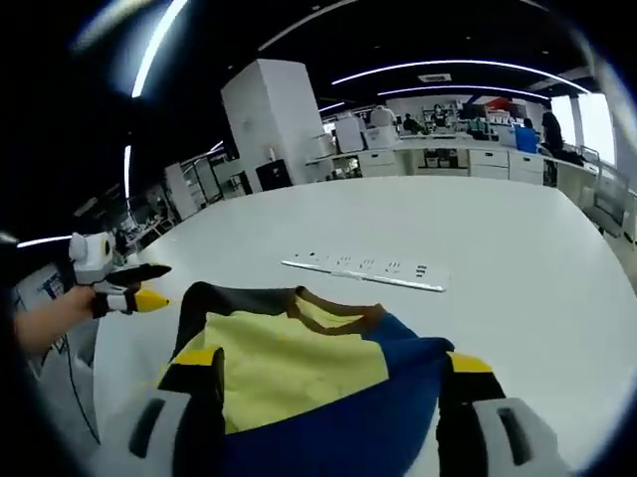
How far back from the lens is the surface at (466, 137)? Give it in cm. Approximately 321.3 cm.
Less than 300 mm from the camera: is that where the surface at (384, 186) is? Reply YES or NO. NO
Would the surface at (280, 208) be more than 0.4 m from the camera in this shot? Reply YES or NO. YES
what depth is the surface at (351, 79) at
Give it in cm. The depth is 373.2 cm.
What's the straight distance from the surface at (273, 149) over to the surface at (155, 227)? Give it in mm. My estimate is 4102 mm.
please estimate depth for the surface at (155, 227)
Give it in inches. That's 158.1 in.
